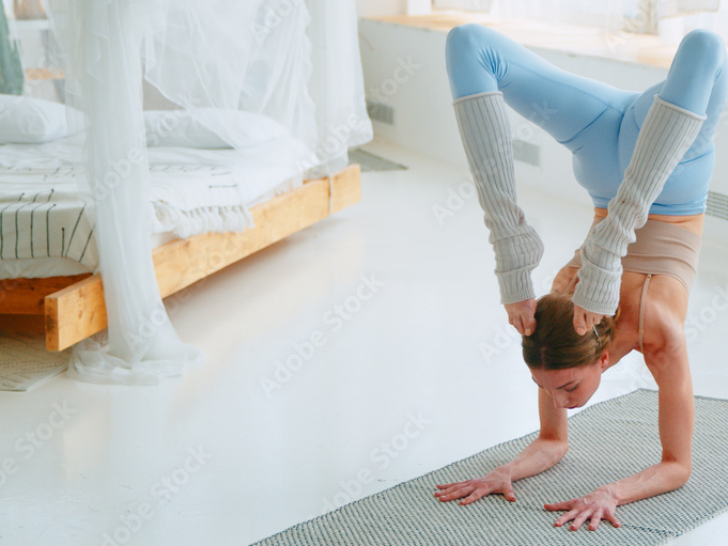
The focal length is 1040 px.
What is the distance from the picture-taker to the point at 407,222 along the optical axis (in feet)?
14.7

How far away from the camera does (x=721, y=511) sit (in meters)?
2.02

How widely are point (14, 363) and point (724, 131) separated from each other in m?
2.61

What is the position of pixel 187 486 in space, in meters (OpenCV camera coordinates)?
(-0.38, 0.46, 2.28)

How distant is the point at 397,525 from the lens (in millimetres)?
2064

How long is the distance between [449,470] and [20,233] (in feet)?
4.63

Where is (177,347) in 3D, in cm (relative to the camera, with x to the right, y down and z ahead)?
(-53, 21, 300)

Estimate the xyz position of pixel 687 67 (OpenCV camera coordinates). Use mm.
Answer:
(554, -351, 1756)

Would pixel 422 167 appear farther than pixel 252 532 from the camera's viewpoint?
Yes

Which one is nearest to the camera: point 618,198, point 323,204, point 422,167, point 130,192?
point 618,198

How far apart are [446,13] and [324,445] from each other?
186 inches

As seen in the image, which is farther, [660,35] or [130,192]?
[660,35]

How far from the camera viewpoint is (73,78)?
2.80 metres

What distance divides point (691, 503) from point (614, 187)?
0.66m

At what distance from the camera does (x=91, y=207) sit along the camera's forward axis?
288 cm

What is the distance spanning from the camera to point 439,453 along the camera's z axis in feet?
7.86

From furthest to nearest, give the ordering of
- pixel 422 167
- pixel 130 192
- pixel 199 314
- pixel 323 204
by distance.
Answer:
pixel 422 167
pixel 323 204
pixel 199 314
pixel 130 192

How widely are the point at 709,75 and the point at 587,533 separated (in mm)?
884

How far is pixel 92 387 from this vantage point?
2845 millimetres

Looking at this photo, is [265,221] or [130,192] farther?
[265,221]

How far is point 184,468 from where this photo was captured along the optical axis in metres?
2.37

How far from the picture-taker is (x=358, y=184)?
176 inches

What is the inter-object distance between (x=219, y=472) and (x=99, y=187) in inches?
36.2
